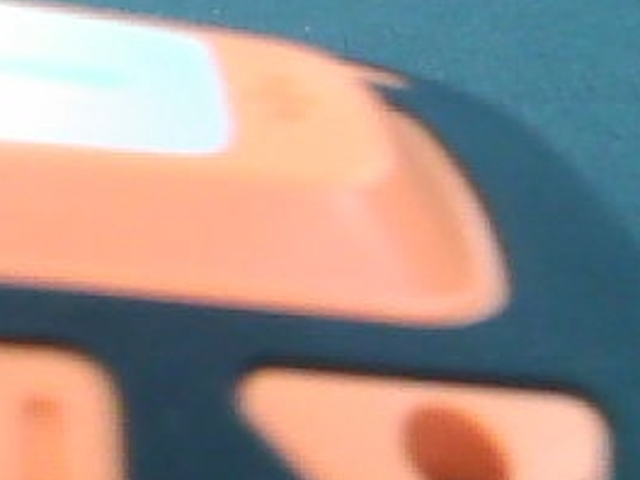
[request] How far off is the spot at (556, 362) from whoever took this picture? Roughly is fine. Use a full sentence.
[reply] The camera depth at the spot at (556, 362) is 7 cm.
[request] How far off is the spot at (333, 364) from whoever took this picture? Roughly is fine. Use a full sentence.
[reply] The spot at (333, 364) lies at roughly 7 cm from the camera.
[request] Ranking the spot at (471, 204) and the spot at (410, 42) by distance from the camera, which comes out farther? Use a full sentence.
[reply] Between the spot at (471, 204) and the spot at (410, 42), the one lying at greater depth is the spot at (410, 42).
